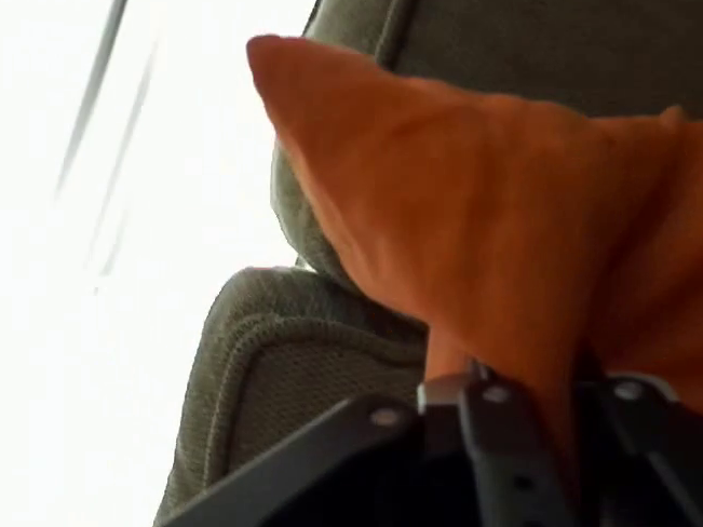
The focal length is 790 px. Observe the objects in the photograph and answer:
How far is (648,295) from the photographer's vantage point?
0.521ft

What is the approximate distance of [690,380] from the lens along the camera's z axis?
0.159 metres

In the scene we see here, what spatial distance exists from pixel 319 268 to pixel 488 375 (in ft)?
0.726

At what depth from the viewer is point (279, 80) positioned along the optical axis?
0.167 metres

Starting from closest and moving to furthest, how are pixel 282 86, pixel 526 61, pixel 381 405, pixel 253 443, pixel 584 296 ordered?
1. pixel 381 405
2. pixel 584 296
3. pixel 282 86
4. pixel 526 61
5. pixel 253 443

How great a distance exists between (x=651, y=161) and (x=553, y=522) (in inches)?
3.85

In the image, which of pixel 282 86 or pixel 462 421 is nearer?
pixel 462 421

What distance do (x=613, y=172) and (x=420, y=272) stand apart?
1.71 inches

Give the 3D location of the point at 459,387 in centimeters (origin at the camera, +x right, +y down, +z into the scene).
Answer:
(1.9, 2.2, 13.7)

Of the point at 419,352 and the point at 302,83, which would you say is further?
the point at 419,352

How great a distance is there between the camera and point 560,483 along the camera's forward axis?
9.7 centimetres

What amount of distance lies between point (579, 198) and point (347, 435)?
67 mm

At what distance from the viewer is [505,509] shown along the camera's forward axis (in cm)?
9.1

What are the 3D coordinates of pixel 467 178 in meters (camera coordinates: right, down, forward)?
(0.022, -0.016, 0.152)

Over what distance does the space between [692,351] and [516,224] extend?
4.8 cm

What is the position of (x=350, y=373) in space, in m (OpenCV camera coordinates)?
(0.000, 0.046, 0.334)

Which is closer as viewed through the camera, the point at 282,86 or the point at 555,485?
the point at 555,485

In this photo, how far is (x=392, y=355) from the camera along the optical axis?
333mm

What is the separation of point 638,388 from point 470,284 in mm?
35

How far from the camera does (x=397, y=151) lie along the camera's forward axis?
6.21 inches

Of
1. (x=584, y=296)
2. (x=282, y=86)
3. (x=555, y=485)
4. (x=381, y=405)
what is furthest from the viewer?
(x=282, y=86)

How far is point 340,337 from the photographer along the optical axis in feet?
1.095

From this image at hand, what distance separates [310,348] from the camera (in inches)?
13.18
